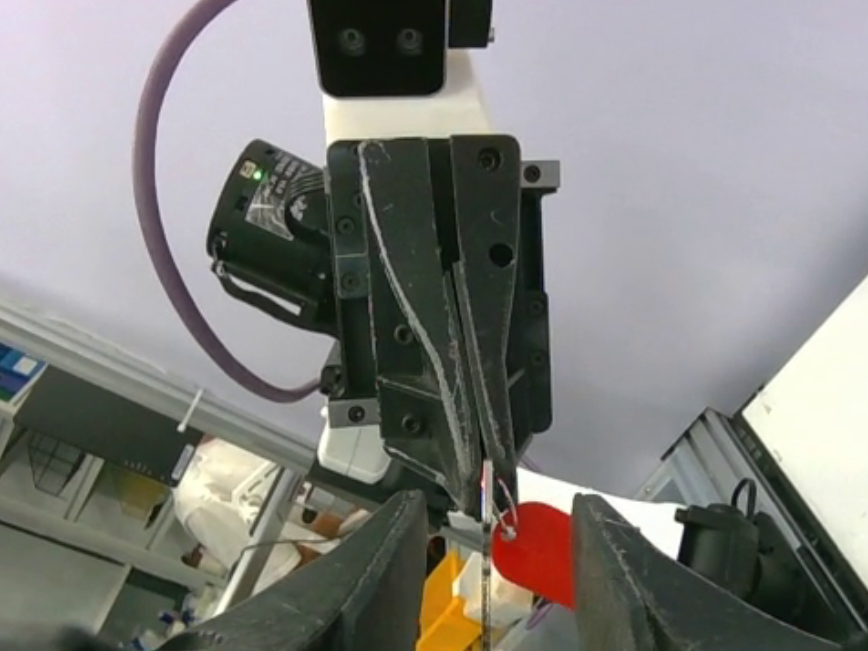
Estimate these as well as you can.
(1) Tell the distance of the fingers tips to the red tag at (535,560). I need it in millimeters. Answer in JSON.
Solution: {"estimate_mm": 35}
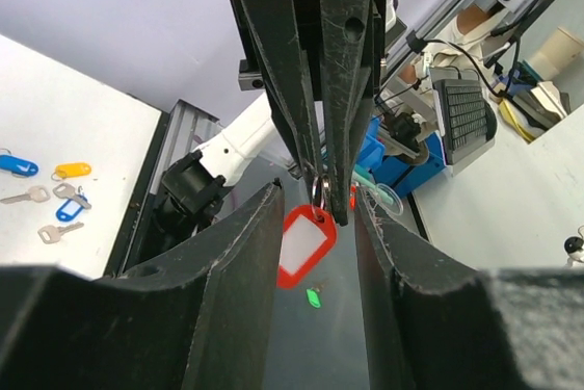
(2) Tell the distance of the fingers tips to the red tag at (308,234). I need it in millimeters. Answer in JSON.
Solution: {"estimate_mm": 25}
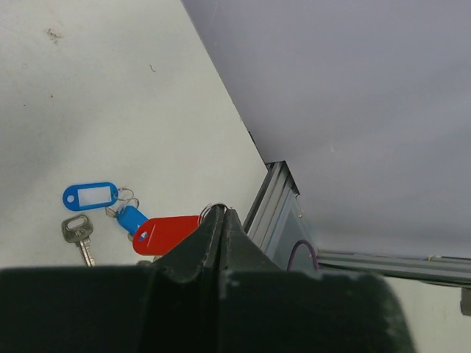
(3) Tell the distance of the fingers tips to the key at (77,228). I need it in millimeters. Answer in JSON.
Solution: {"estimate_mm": 157}
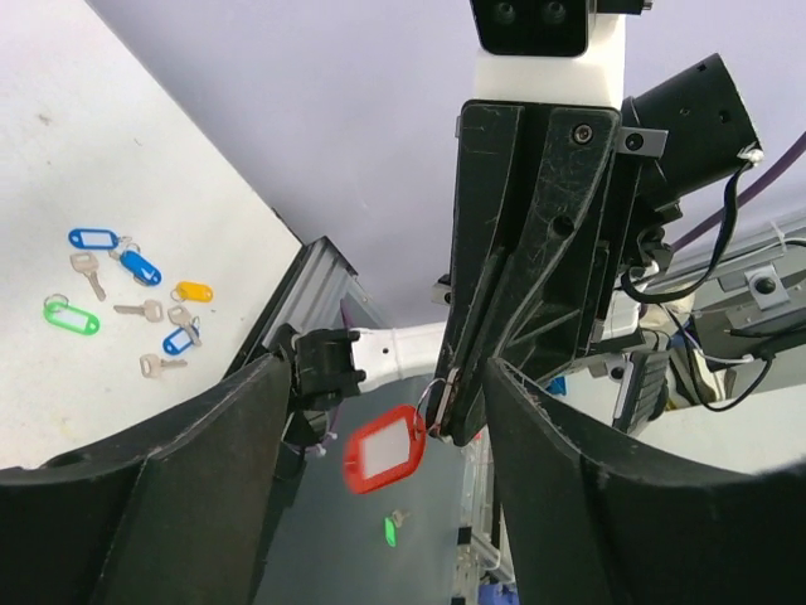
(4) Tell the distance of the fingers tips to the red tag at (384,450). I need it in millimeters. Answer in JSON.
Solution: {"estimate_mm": 29}
